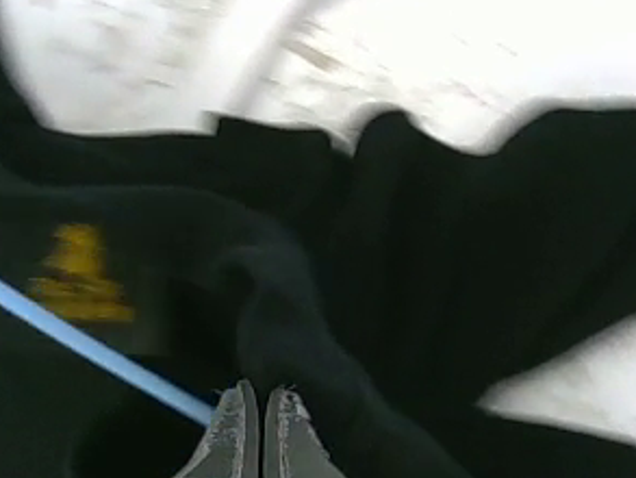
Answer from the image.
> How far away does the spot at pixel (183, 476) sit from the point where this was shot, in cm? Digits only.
10.1
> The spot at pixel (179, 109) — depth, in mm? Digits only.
404
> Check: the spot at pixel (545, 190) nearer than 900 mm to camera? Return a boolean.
true
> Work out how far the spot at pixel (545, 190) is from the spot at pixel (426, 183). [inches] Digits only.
1.9
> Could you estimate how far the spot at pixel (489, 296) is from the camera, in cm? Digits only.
34.9
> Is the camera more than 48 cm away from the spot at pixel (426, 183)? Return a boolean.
false
